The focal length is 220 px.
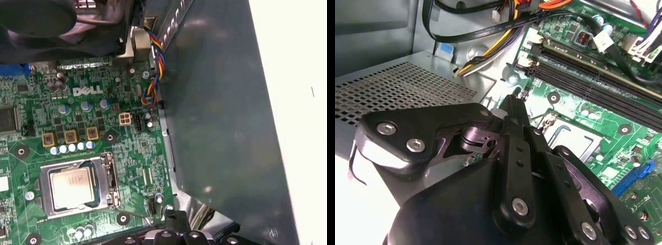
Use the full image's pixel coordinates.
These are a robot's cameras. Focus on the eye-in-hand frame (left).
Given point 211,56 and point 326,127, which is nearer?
point 326,127

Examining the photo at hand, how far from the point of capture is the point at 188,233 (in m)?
0.112

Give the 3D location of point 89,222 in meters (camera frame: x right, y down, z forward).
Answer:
(-0.066, 0.089, 0.190)

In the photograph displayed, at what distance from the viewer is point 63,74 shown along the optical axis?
19.1 centimetres

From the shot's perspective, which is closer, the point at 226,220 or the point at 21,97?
the point at 21,97

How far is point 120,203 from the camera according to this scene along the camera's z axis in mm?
195

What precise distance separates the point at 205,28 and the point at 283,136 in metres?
0.072

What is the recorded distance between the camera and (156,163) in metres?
0.211

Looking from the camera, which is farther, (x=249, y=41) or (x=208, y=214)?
(x=208, y=214)

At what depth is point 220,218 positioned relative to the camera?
0.752 ft

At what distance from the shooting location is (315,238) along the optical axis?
0.255 feet

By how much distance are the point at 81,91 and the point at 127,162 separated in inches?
3.11

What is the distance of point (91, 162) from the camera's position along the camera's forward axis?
0.193 meters

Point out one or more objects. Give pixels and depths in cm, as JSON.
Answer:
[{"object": "fan", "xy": [35, 15], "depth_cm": 10.5}, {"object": "green motherboard", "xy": [19, 154], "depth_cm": 18.4}, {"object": "cpu", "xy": [71, 184], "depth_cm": 18.5}]

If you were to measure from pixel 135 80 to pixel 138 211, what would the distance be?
0.125 meters

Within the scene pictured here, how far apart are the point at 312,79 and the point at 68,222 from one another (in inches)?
7.94

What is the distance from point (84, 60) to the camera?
207 mm

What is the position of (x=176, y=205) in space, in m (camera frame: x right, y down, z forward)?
(0.013, 0.085, 0.220)
